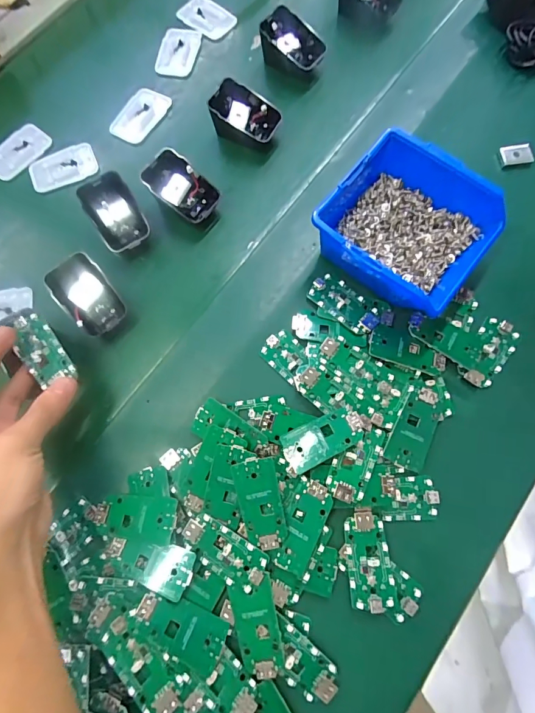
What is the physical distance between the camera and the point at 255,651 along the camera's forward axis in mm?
266

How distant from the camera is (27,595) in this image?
212 mm

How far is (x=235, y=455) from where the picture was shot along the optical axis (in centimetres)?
28.6

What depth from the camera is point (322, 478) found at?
29.6cm

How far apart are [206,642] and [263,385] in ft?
0.604

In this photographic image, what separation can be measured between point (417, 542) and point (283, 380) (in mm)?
157

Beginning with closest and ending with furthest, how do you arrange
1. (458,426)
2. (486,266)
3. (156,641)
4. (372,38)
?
1. (156,641)
2. (458,426)
3. (486,266)
4. (372,38)

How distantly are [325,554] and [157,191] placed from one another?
0.341 meters

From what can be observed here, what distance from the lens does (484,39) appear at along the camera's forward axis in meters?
0.417

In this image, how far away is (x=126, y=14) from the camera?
52.3cm

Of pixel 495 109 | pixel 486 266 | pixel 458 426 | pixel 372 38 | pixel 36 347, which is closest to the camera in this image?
pixel 36 347

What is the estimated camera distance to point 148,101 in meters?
0.410

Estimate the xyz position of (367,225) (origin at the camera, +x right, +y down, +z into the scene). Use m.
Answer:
(0.084, -0.112, 0.324)

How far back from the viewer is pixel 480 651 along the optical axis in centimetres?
35.1

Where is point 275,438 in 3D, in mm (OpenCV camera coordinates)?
(6, 65, 303)

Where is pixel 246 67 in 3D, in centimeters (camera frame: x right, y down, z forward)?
(-2.4, -33.1, 42.8)

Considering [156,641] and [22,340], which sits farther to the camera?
[22,340]

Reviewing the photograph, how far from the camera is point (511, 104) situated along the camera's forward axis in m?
0.390

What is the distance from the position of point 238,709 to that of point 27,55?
690mm

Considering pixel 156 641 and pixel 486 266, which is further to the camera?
pixel 486 266

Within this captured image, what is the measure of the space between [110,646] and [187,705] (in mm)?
62

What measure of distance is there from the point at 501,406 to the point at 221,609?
268 mm

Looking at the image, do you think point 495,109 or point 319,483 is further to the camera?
point 495,109
